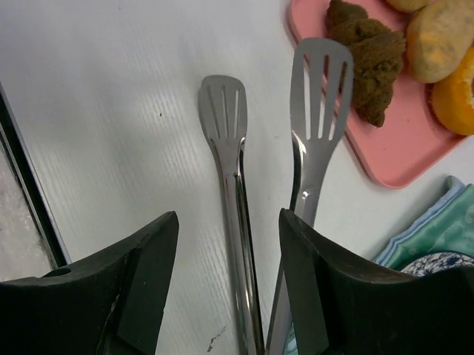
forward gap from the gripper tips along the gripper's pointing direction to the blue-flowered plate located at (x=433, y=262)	39 mm
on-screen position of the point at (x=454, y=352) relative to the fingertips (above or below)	below
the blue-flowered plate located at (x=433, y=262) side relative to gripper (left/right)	right
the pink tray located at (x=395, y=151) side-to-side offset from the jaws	right 169 mm
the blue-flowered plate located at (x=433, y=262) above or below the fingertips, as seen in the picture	below
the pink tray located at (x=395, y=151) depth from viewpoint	302 mm
